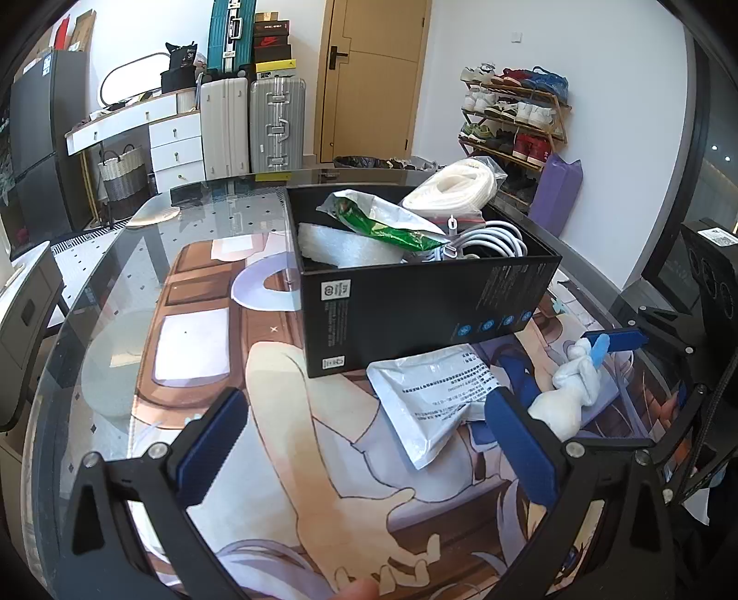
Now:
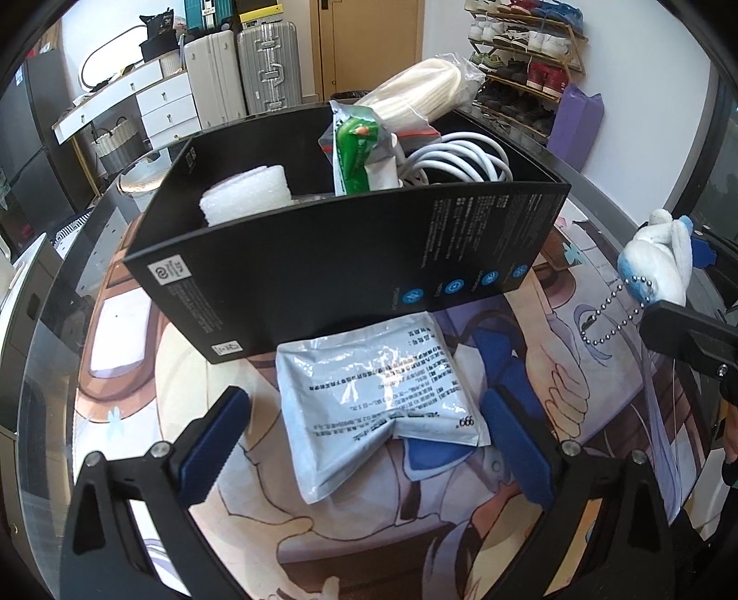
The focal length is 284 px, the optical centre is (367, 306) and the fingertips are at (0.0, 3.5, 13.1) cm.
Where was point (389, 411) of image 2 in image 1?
[458, 404]
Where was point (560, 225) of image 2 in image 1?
[549, 285]
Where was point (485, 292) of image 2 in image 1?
[504, 331]
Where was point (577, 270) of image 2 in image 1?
[562, 317]
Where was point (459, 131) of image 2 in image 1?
[494, 219]
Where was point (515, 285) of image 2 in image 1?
[522, 326]
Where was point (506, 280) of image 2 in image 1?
[517, 322]
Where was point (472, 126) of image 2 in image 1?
[496, 214]
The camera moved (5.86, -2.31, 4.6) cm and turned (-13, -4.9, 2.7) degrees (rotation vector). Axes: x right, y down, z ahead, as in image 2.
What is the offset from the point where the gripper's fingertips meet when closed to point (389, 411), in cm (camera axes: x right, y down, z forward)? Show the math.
Same point in image 1: (458, 404)
Lens distortion: too large to triangulate
Estimated depth ≈ 10.6 cm
Right of the camera ≈ 0.9 cm
Down from the camera ≈ 4.1 cm
From the fingertips = (right, down, depth) − fingertips = (0.9, 4.1, 10.6) − (0.0, 3.5, 13.1) = (0.9, 0.6, -2.5) cm
Between the fingers? maybe
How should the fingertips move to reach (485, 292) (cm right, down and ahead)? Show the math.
Same point in image 1: (504, 331)
Lens distortion: too large to triangulate
Estimated depth ≈ 14.5 cm
Right of the camera ≈ 6.4 cm
Down from the camera ≈ -0.8 cm
From the fingertips = (right, down, depth) − fingertips = (6.4, -0.8, 14.5) − (0.0, 3.5, 13.1) = (6.4, -4.3, 1.4) cm
Between the fingers? no
